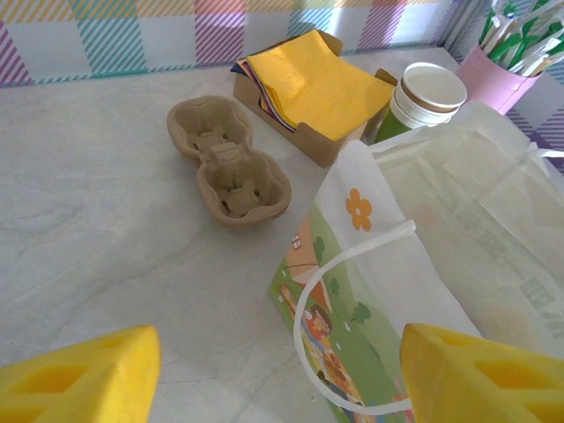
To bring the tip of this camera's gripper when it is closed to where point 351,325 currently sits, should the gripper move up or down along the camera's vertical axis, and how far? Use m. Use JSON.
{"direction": "down", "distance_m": 0.049}

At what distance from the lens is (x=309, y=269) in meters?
0.299

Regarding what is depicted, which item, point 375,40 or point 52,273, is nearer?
point 52,273

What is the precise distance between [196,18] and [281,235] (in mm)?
390

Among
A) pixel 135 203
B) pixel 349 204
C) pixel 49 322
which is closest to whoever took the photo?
pixel 349 204

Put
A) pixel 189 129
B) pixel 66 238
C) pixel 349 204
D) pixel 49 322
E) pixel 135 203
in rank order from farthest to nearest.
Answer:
pixel 189 129, pixel 135 203, pixel 66 238, pixel 49 322, pixel 349 204

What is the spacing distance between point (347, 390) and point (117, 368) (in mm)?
297

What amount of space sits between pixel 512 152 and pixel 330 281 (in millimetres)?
154

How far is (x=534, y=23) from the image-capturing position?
0.449 meters

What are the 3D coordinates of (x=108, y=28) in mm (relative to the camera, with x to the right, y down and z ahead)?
(-257, -282, 524)

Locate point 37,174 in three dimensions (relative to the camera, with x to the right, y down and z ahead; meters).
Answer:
(-0.312, -0.050, 0.446)

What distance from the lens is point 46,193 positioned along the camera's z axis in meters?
0.433

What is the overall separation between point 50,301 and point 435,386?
0.407 metres

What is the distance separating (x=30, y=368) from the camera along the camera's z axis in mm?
68

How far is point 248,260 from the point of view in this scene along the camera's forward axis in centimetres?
43.3

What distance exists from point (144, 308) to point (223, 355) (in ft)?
0.333

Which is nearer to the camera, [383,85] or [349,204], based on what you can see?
[349,204]

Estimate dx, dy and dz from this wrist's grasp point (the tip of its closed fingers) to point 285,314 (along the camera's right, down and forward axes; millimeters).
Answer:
(8, 80, 300)

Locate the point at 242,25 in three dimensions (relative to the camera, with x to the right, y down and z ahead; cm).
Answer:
(-6.0, -32.9, 60.3)

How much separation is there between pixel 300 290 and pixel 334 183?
0.484 ft

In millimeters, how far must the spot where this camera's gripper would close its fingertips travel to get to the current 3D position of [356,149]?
137

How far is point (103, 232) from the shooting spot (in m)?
0.420

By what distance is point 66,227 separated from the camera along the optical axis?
0.414 metres

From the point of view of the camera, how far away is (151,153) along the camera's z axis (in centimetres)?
49.4

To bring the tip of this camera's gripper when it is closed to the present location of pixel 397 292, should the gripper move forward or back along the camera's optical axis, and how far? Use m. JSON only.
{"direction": "forward", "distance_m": 0.088}

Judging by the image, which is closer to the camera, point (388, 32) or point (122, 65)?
point (122, 65)

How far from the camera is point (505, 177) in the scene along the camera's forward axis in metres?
0.241
